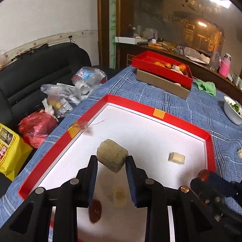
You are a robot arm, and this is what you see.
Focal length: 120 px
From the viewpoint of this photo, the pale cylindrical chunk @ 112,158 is 106 mm away.
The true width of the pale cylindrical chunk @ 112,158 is 30 mm.
